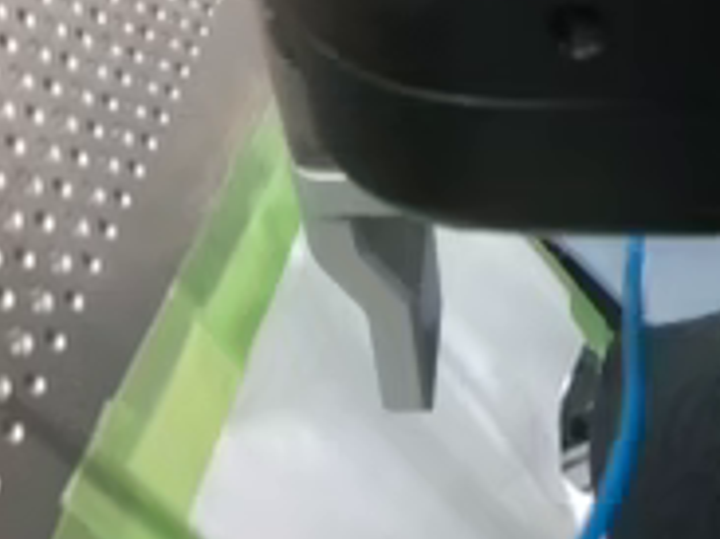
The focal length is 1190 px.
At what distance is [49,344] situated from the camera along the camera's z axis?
38.5cm

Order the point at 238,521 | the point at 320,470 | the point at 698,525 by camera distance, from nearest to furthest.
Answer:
the point at 238,521 → the point at 320,470 → the point at 698,525

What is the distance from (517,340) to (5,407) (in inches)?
17.09

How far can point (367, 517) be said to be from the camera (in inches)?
19.12

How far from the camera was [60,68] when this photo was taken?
456 millimetres

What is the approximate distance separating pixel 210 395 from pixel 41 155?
9.7 cm

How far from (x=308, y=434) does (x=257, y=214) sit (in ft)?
0.332

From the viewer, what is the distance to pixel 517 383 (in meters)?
0.719

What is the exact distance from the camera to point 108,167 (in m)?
0.453

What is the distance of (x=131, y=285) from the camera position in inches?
16.77

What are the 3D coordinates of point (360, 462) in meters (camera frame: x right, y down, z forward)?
(0.000, 0.080, 0.502)

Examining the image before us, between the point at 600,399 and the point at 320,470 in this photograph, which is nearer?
the point at 320,470

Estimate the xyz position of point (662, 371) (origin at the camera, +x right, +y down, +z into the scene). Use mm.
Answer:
(205, 70, 795)

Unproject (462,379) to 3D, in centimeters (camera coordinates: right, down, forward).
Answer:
(5.4, 5.9, 64.2)

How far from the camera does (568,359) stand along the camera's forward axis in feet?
2.645

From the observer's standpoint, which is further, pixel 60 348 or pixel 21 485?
pixel 60 348

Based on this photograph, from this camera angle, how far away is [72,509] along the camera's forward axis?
354 millimetres

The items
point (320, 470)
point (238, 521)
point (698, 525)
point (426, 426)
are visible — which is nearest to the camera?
point (238, 521)

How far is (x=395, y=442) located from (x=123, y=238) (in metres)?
0.166

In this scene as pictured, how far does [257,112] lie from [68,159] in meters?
0.149

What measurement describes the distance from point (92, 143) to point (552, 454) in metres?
0.383

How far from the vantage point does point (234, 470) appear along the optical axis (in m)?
0.424

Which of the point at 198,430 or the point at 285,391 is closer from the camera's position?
the point at 198,430
